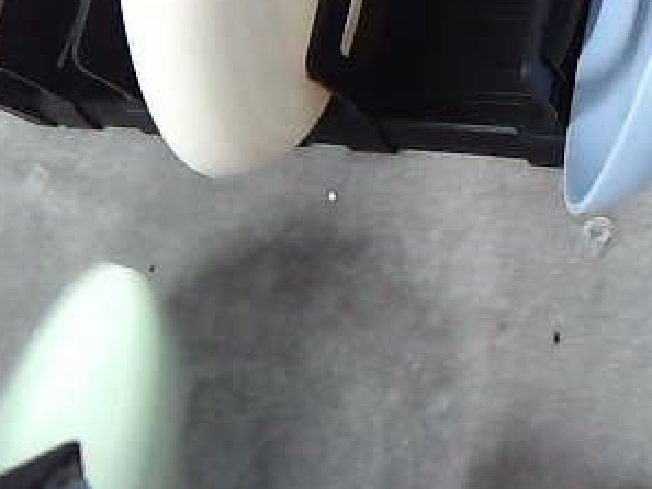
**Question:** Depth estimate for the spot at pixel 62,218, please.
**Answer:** 55 centimetres

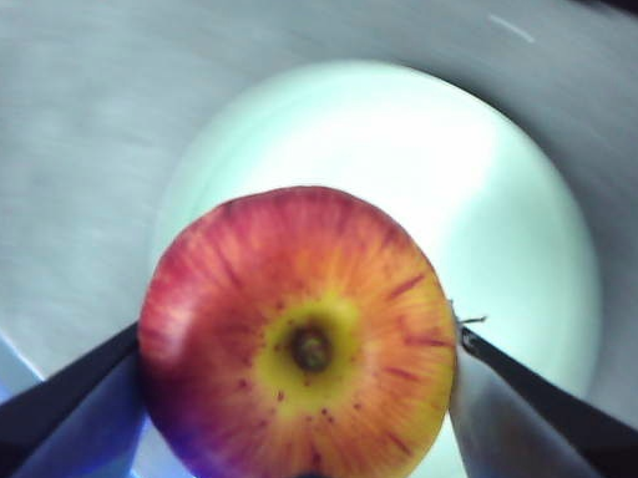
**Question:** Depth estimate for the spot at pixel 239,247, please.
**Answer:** 11 centimetres

